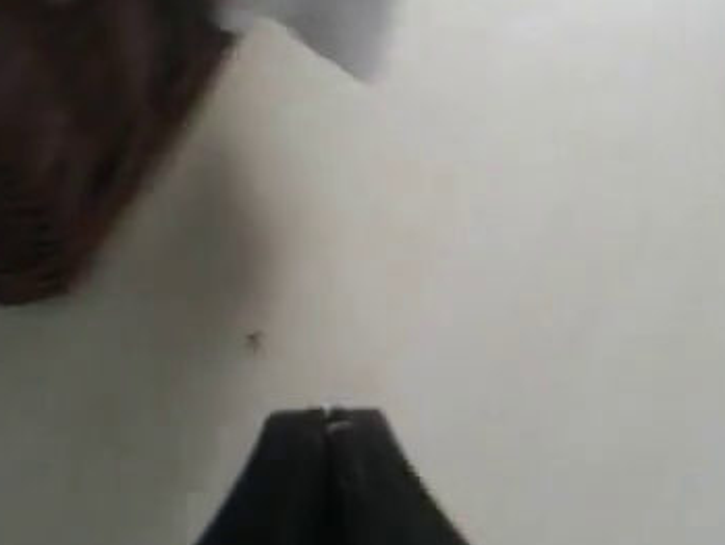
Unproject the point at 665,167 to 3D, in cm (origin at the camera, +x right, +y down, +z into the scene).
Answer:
(12.8, -4.5, 43.8)

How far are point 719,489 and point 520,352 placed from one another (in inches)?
3.49

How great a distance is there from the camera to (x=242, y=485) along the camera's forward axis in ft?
0.320

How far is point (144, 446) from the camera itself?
15.39 inches

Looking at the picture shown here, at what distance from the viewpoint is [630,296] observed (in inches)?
16.61

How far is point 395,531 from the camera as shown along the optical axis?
3.51 inches

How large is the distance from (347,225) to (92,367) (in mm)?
116

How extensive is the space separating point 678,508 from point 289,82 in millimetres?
229

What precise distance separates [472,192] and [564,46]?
3.20 inches

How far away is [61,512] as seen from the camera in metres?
0.382

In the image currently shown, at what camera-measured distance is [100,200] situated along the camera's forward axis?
375mm

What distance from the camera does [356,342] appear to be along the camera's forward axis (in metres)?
0.408

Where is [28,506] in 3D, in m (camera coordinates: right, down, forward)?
(-0.124, 0.087, 0.382)

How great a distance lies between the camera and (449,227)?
424 mm

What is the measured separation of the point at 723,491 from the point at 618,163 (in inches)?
5.38

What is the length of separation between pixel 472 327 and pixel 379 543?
0.329m

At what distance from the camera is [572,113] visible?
44.2cm

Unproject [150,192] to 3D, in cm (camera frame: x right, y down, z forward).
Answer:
(-8.8, -3.3, 41.8)
